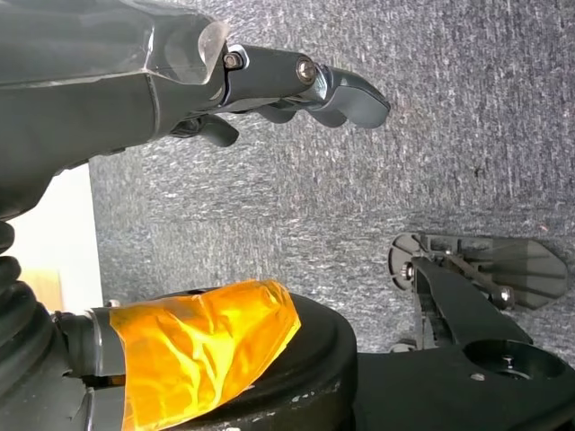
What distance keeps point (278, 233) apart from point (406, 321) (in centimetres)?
28.4

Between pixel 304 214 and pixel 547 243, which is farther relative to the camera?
pixel 304 214

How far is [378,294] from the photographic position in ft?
2.15

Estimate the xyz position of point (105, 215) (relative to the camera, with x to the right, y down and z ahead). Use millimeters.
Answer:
(-539, -1, 1131)

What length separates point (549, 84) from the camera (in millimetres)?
485

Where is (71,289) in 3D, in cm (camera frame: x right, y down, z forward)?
(-62.4, 21.4, 109.5)

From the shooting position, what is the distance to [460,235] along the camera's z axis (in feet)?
1.83

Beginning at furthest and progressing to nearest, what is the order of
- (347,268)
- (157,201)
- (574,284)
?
1. (157,201)
2. (347,268)
3. (574,284)

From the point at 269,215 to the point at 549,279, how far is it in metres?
0.47

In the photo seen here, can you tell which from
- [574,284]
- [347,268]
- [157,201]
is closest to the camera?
[574,284]

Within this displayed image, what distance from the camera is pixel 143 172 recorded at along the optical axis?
3.293 feet

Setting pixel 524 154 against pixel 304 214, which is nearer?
pixel 524 154

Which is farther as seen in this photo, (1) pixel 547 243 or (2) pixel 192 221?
(2) pixel 192 221

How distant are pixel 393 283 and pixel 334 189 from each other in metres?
0.19

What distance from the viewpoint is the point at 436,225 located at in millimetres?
585

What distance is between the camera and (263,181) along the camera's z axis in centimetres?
76.7

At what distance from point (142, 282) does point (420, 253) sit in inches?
30.29

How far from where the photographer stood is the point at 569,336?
505 millimetres

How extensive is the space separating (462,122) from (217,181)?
0.50m

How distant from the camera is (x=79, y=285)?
3.657 feet

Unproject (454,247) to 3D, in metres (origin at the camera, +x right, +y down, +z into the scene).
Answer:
(0.239, 0.046, 0.559)

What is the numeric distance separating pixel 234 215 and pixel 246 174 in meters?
0.09

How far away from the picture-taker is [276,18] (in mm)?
700
